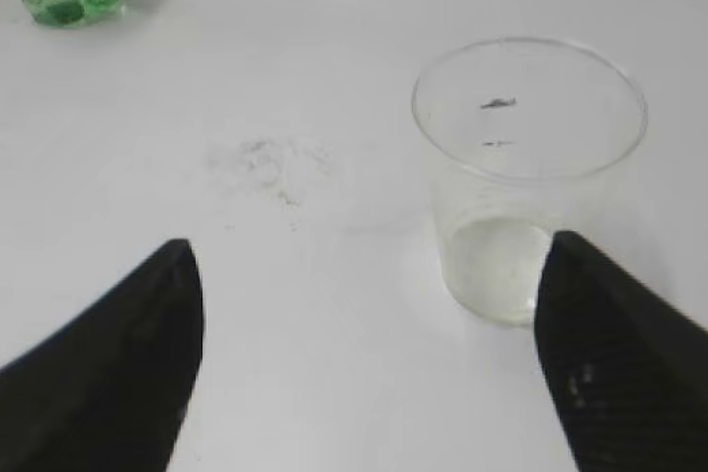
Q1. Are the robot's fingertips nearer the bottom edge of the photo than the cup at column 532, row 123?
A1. yes

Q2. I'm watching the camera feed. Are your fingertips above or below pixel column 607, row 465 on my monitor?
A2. above

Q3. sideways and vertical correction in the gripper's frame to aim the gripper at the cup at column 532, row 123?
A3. 6.7 centimeters right, 2.7 centimeters down

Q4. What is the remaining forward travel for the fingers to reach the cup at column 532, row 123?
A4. 15.0 centimeters

